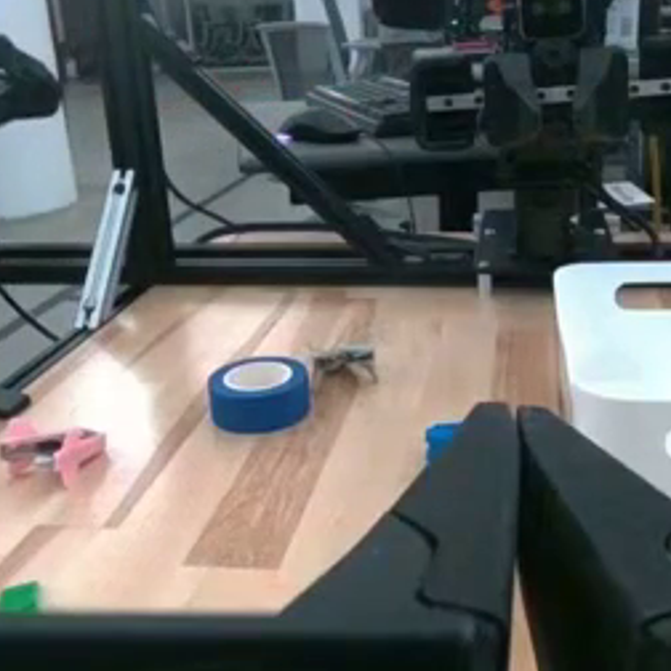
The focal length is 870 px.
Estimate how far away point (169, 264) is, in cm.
80.3
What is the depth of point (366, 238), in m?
0.777
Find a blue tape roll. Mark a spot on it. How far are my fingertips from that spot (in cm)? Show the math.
Where the fingertips would meet: at (519, 445), depth: about 10.9 cm
Blue tape roll: at (262, 384), depth: about 53.2 cm
Forward = object depth - fingertip depth = 53.2 - 10.9 = 42.3 cm
Right of the fingertips: about -11.6 cm
Down from the fingertips: about 3.5 cm
Distance = sqrt(forward^2 + right^2 + down^2) = sqrt(42.3^2 + (-11.6)^2 + 3.5^2) = 44.0 cm
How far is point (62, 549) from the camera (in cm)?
41.6
